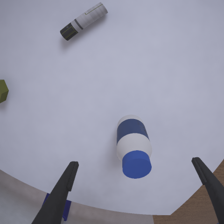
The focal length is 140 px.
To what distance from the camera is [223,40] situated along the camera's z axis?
153mm

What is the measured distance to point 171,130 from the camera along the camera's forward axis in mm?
218

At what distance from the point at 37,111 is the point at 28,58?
89mm

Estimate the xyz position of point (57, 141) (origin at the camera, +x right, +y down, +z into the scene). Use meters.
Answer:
(-0.098, 0.053, 0.236)

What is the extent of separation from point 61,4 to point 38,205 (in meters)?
0.531

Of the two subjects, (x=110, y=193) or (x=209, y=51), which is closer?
(x=209, y=51)

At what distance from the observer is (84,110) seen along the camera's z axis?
211 millimetres

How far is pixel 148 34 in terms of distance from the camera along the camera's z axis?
0.539 feet

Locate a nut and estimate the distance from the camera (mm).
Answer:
(1, 89), 185 mm

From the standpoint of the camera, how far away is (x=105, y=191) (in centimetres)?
28.3

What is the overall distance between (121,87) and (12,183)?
0.509m

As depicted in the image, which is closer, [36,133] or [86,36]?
[86,36]

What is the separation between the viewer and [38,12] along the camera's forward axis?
15.4 cm

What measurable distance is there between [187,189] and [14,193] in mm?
541

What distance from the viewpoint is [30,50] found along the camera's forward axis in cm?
17.8

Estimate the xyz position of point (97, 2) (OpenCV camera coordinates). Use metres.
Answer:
(-0.024, -0.149, 0.150)

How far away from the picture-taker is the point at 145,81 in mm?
190

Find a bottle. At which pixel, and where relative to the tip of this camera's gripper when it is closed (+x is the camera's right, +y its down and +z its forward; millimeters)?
[133, 147], offset (2, -6, 32)

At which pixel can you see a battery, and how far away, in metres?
(83, 21), 0.147 metres
